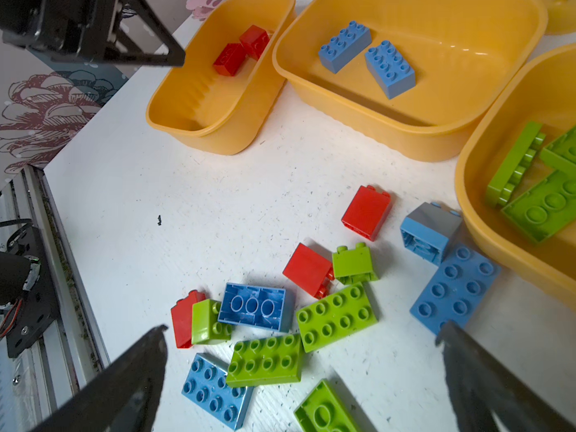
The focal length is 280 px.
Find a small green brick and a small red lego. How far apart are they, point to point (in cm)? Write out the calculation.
Small green brick: pixel (267, 360), depth ~ 22.3 cm
Small red lego: pixel (365, 214), depth ~ 25.3 cm
Gap across the image ~ 13.7 cm
Depth gap = 25.3 - 22.3 = 3.0 cm
Straight-line distance = sqrt(gap across the image**2 + depth gap**2) = sqrt(13.7**2 + 3.0**2) = 14.0 cm
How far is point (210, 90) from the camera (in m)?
0.455
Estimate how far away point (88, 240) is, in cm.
40.9
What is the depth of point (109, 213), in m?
0.418
